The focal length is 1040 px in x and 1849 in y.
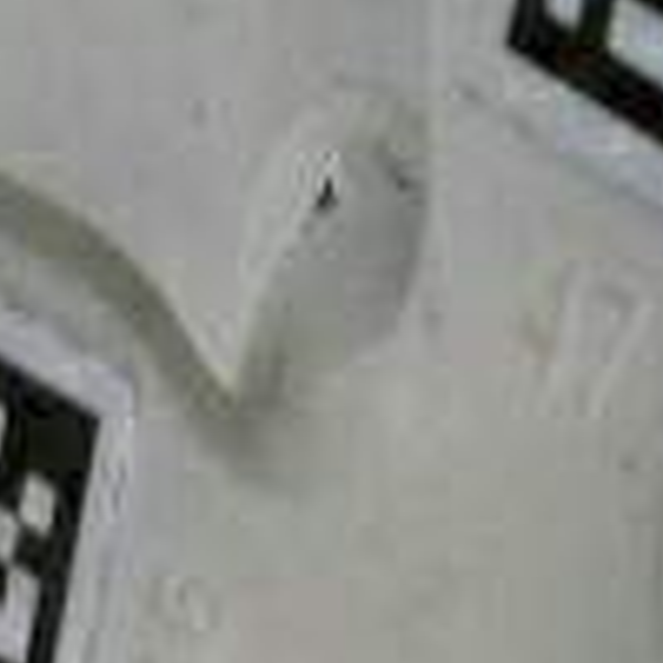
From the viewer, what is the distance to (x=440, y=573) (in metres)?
0.084

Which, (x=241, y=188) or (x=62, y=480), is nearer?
(x=62, y=480)

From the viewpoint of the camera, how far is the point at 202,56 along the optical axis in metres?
0.187

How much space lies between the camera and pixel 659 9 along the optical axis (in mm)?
79

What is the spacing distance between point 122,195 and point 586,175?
0.122 m

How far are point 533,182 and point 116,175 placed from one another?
121mm

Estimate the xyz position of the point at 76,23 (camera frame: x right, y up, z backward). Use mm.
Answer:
(-45, 31, -184)

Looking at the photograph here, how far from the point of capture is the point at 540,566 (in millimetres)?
85

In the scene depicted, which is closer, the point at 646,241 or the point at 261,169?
the point at 646,241

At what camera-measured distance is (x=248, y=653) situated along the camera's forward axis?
0.084 metres

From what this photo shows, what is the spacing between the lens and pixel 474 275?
81mm

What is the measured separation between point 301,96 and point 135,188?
0.031m

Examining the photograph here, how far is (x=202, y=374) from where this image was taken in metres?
0.087

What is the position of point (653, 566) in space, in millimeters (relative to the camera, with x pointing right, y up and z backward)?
(25, -11, -85)

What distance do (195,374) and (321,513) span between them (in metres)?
0.012

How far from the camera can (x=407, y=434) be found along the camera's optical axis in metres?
0.083

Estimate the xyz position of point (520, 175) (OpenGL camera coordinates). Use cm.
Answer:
(1.4, 0.6, -8.0)

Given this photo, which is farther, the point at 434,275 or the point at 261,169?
the point at 261,169

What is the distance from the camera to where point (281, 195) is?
0.626 ft
